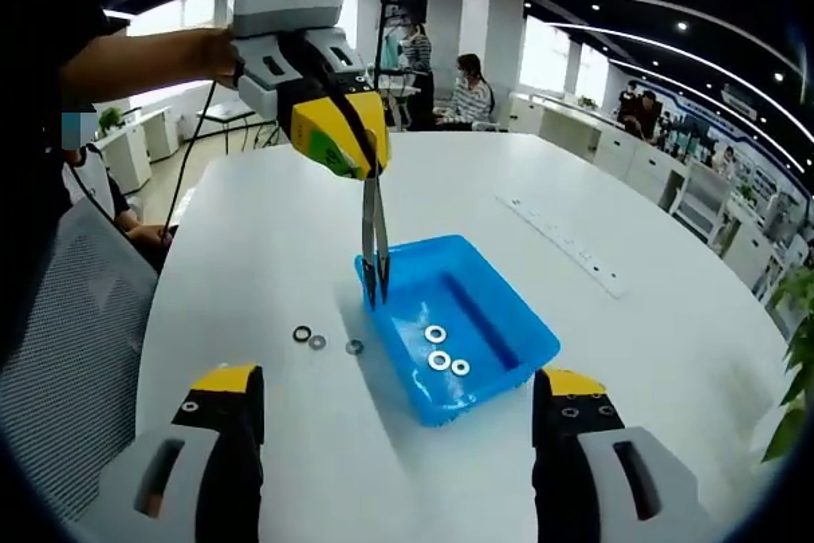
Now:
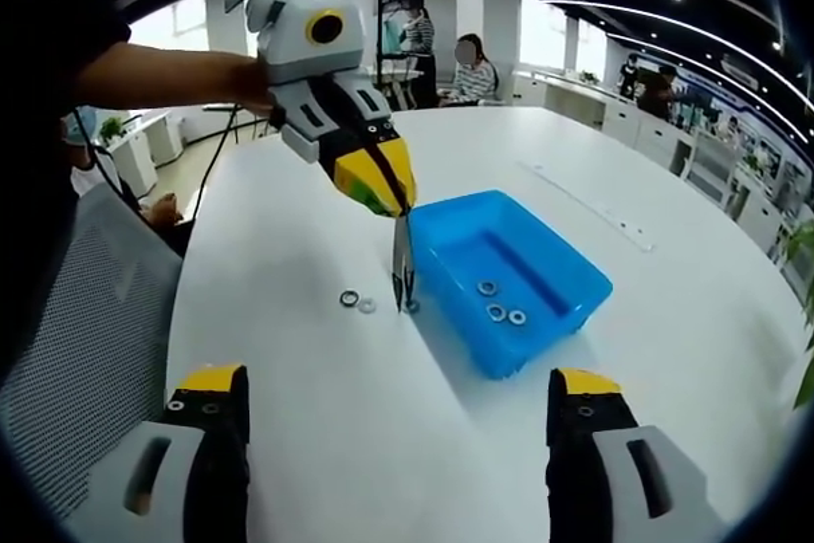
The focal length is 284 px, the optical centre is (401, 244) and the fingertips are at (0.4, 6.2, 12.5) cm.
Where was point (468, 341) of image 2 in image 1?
[406, 388]
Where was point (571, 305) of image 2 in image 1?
[519, 359]
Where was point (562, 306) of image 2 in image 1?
[511, 359]
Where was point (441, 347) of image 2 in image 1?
[383, 392]
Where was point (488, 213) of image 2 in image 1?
[448, 258]
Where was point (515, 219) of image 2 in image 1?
[473, 266]
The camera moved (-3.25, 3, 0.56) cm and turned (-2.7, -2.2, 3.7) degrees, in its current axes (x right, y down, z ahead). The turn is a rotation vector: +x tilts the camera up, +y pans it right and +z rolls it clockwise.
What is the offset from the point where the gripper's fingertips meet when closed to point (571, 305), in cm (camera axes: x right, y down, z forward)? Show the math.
In image 1: (519, 359)
Lens distortion: too large to triangulate
Estimated depth: about 22.3 cm
Right of the camera: about 15.7 cm
Down from the camera: about 5.5 cm
Offset = (right, down, depth) - fingertips = (15.7, 5.5, 22.3) - (0.4, 6.2, 12.5) = (15.3, -0.7, 9.8) cm
Would closing now pinch that exact spot? no
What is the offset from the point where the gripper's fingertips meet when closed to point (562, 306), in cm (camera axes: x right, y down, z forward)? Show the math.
In image 1: (511, 359)
Lens distortion: too large to triangulate
Estimated depth: about 23.0 cm
Right of the camera: about 15.1 cm
Down from the camera: about 5.8 cm
Offset = (right, down, depth) - fingertips = (15.1, 5.8, 23.0) - (0.4, 6.2, 12.5) = (14.7, -0.4, 10.5) cm
Would closing now pinch that exact spot? no
